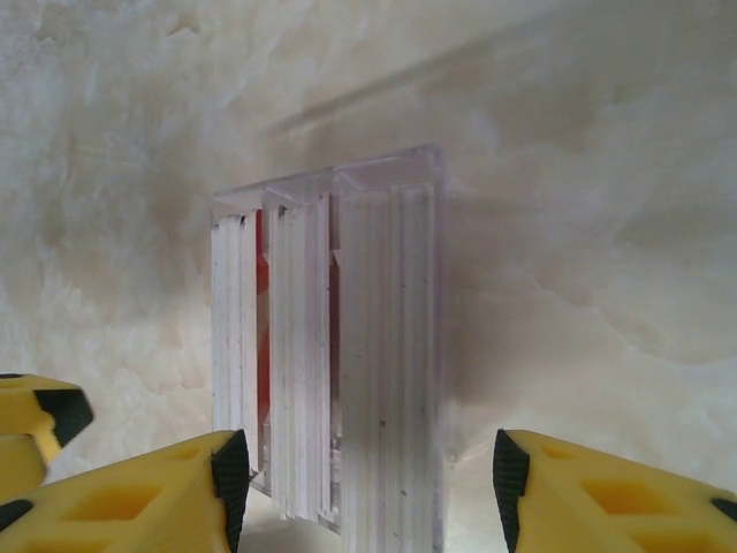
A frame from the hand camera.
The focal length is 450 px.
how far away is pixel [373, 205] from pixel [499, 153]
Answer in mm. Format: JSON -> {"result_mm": 76}
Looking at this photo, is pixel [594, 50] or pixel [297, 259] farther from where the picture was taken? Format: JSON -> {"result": "pixel [594, 50]"}
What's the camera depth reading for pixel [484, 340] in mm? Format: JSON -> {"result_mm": 162}
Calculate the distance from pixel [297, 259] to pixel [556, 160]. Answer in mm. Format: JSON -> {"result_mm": 92}
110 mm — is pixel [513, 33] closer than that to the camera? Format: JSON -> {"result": false}
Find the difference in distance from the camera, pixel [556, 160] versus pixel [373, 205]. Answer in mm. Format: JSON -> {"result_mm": 45}
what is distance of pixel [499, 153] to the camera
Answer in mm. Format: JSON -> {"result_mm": 158}
